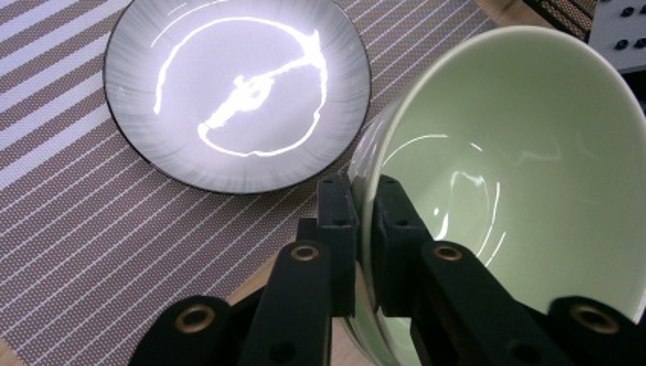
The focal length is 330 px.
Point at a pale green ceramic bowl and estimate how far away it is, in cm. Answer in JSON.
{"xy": [508, 141], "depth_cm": 17.6}
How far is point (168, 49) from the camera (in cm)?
24.2
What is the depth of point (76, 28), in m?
0.245
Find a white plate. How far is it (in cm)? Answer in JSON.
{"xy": [238, 73], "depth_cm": 25.4}
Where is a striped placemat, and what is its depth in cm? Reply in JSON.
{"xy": [122, 241], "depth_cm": 22.1}
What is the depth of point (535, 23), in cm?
32.7
